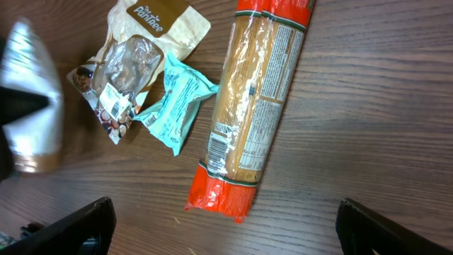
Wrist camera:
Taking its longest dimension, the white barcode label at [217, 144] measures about 0.044 m.
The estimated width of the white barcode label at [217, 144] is 0.022 m.
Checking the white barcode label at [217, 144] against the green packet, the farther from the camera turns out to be the green packet.
